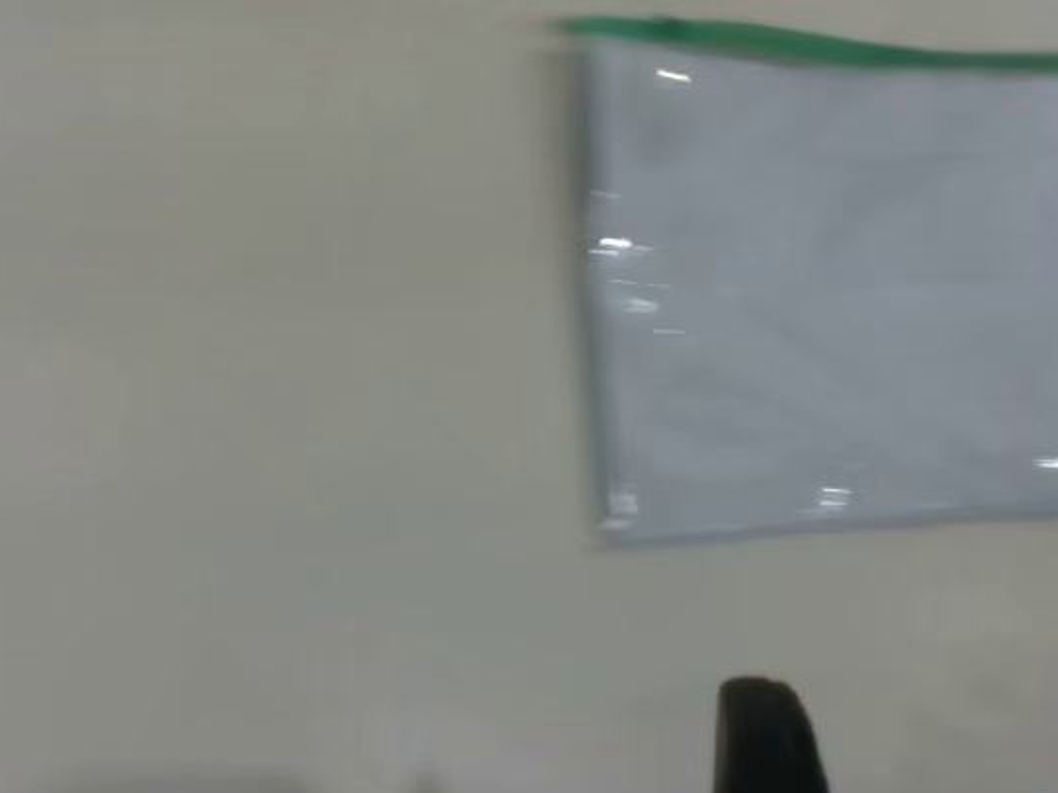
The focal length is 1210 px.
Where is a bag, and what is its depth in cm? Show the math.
Pixel: (875, 294)
Edges: (867, 43), (902, 525)
Size in pixels = √((902 - 867)² + (525 - 43)²) = 483 px
Actual size ≈ 23.6 cm
Depth = focal length × actual size / size in pixels = 1210 × 23.6 / 483 = 59.1 cm
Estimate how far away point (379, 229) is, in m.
0.508
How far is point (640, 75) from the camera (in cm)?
55.3
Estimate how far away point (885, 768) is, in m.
0.505
